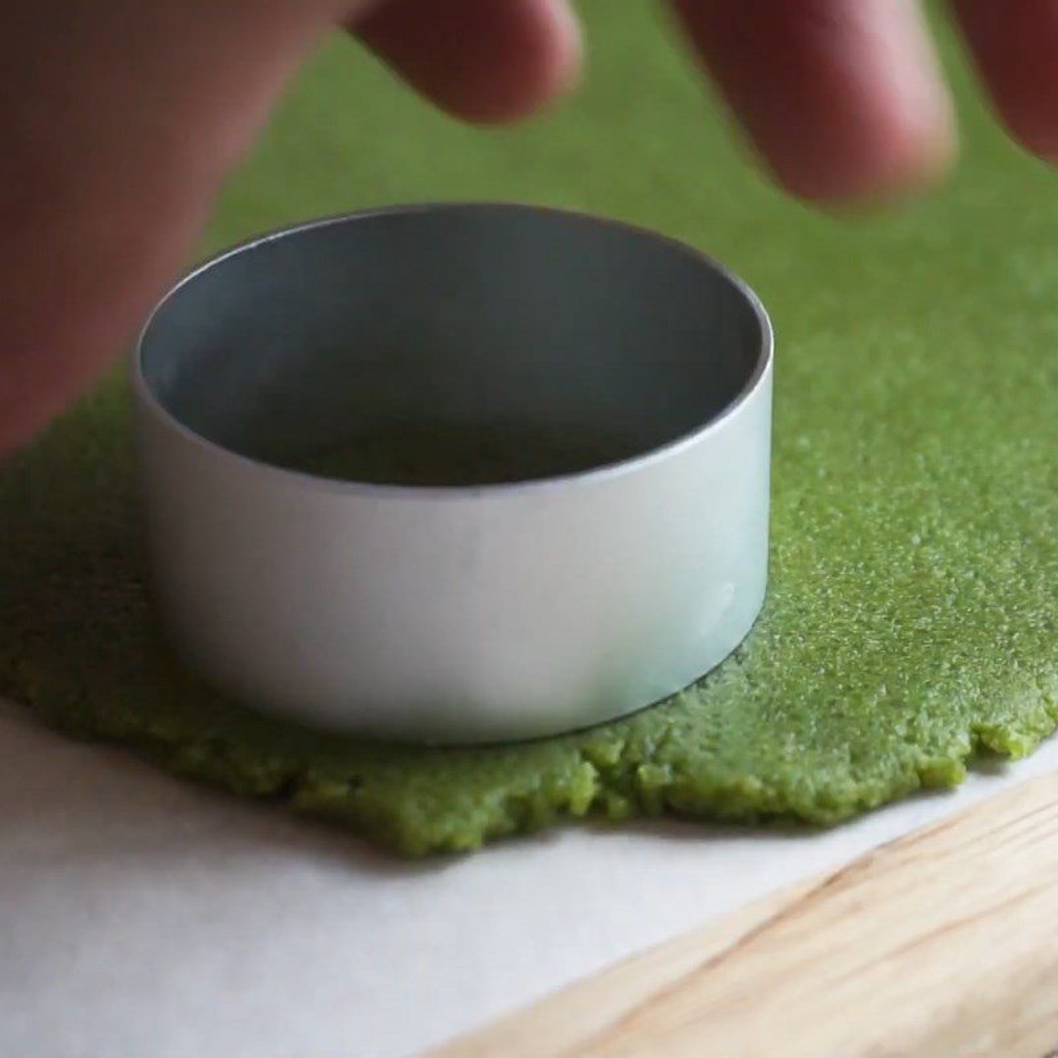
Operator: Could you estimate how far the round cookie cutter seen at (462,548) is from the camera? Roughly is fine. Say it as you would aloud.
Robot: Twenty centimetres
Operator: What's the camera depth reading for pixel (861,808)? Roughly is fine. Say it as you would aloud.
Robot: Twenty-one centimetres
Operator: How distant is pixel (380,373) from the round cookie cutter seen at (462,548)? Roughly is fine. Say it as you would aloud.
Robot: Five centimetres
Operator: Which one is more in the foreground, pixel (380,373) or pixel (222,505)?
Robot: Pixel (222,505)
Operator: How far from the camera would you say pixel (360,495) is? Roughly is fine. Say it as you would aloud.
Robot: Twenty centimetres
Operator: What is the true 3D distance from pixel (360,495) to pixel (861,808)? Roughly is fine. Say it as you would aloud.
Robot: Five centimetres
